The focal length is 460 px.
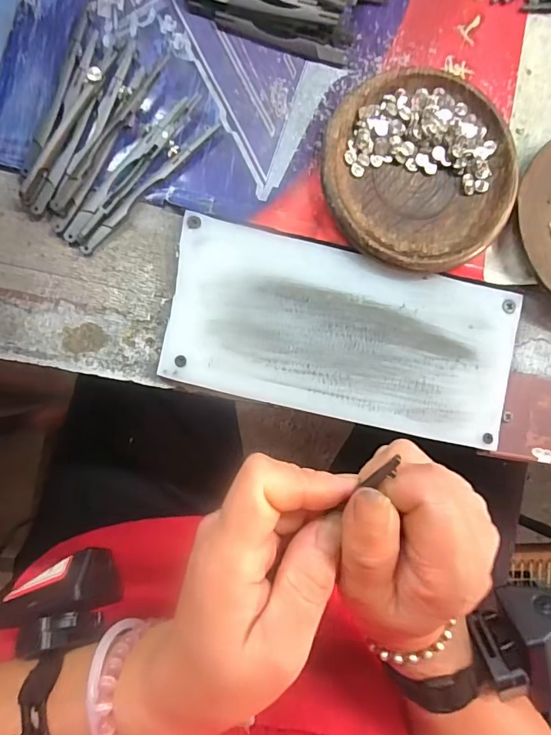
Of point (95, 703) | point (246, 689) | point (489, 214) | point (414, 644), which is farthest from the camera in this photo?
point (489, 214)

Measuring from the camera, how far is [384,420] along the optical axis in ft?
0.860

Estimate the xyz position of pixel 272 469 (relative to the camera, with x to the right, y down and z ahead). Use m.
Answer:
(-0.001, 0.039, 0.176)

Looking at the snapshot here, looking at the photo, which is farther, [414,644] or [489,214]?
[489,214]

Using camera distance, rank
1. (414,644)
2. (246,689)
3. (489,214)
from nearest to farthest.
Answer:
1. (246,689)
2. (414,644)
3. (489,214)

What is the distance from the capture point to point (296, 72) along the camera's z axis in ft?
0.898

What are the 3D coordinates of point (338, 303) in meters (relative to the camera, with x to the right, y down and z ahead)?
(0.036, -0.036, 0.261)

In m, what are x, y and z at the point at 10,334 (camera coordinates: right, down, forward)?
(-0.142, -0.017, 0.249)

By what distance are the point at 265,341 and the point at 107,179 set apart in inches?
4.85

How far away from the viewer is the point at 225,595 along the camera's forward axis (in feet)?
0.559

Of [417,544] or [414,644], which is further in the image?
[414,644]

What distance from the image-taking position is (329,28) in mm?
270

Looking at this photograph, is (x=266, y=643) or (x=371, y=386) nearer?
(x=266, y=643)

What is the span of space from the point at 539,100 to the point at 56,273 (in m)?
0.308

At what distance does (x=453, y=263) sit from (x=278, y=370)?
4.51 inches

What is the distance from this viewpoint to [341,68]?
0.908ft

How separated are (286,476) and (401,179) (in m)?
0.191

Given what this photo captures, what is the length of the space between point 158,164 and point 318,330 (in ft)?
0.417

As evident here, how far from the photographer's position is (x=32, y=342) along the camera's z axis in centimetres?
25.0

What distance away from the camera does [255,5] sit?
0.260 meters

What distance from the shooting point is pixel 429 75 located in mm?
266

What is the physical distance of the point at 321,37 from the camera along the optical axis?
0.273m

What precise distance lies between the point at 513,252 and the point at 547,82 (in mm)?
113
